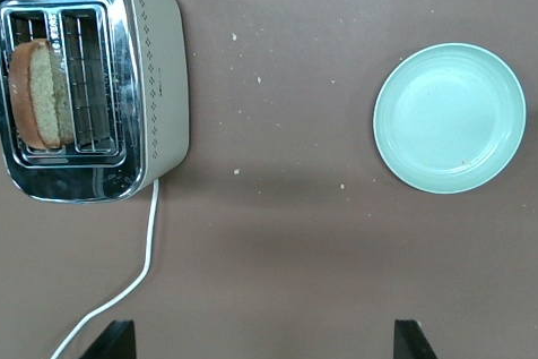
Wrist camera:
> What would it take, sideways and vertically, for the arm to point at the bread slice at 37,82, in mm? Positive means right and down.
(-227, -116)
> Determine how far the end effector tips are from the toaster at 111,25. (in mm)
358
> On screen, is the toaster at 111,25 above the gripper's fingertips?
yes
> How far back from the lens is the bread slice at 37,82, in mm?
401
